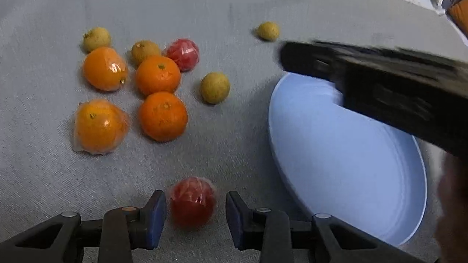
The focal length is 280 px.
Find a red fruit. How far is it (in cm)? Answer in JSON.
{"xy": [193, 206], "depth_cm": 16.6}
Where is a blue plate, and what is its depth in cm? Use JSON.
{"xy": [346, 165], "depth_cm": 23.5}
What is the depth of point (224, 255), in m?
0.175
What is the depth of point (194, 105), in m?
0.242
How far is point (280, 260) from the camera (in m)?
0.068
